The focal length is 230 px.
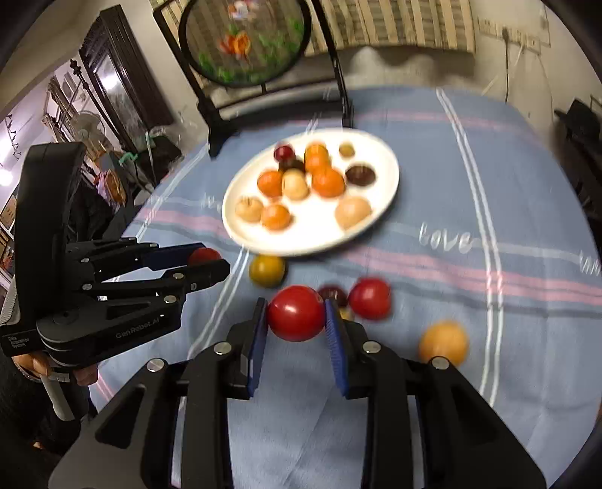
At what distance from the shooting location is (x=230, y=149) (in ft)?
1.691

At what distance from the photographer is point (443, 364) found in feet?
0.207

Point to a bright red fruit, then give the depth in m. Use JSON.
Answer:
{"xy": [296, 313], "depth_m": 0.109}

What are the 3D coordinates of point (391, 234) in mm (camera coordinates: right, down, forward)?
(107, -13, 249)

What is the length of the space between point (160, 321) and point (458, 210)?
0.307 metres

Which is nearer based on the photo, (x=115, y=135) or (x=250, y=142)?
(x=250, y=142)

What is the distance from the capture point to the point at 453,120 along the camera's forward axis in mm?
318

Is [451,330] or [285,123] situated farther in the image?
[285,123]

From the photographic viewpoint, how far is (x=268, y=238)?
0.297 meters

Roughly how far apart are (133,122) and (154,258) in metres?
1.748

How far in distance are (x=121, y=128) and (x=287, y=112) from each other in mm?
1711

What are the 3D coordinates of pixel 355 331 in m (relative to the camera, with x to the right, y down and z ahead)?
(0.024, 0.036, 0.091)

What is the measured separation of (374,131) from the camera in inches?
14.88

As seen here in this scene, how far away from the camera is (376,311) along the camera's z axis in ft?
0.601

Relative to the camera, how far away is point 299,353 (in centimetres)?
20.8

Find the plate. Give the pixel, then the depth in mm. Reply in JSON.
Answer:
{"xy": [388, 188], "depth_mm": 259}

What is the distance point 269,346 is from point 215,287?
4.52 inches

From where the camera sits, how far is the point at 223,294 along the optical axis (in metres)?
0.276

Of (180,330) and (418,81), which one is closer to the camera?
(180,330)
